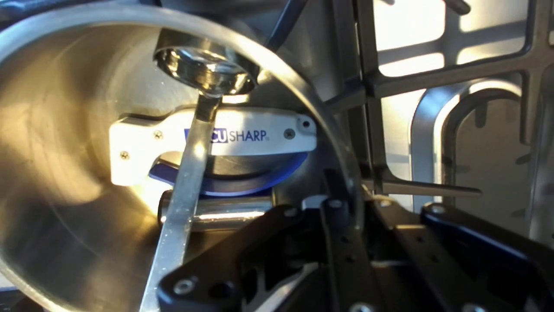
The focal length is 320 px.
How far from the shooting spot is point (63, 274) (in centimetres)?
17.7

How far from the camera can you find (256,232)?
107mm

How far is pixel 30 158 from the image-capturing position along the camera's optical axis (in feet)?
0.56

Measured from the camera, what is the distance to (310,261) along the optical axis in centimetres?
12.6

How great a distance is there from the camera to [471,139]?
27.5cm

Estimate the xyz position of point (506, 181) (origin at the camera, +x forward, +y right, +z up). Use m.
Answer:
(0.288, 0.206, -0.022)

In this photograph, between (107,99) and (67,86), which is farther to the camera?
(107,99)

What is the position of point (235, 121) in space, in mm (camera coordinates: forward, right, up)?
(204, -28, 23)

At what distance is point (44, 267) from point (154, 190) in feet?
0.27

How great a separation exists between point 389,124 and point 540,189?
0.15 metres

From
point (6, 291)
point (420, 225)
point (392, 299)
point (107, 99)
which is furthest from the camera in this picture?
point (6, 291)

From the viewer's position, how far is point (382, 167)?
0.857ft

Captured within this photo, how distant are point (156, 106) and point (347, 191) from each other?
14.4cm

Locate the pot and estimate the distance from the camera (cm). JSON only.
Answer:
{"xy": [82, 203], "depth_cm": 20.6}

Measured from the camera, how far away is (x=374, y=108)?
248 millimetres

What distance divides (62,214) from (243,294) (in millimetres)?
160

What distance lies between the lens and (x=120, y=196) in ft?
0.76

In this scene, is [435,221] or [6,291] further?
[6,291]
